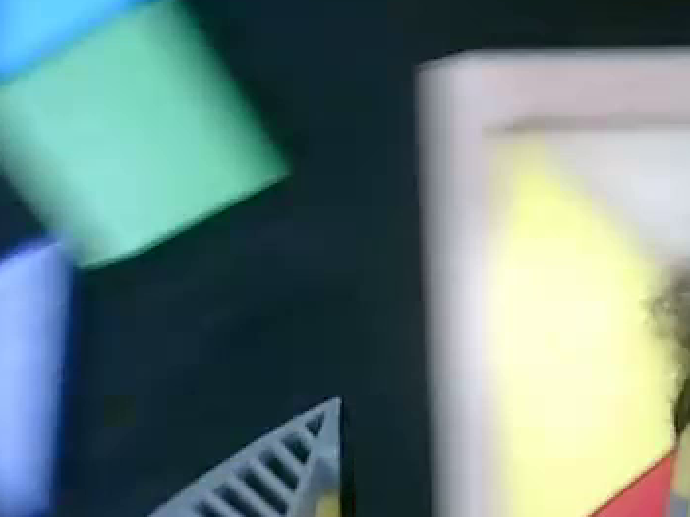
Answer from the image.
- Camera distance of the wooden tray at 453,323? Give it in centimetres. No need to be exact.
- 17 cm
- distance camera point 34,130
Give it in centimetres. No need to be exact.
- 16 cm
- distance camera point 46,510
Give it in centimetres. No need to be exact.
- 19 cm
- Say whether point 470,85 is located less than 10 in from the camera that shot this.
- Yes
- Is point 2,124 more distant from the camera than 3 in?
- Yes
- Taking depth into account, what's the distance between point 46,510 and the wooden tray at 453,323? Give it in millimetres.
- 96 mm
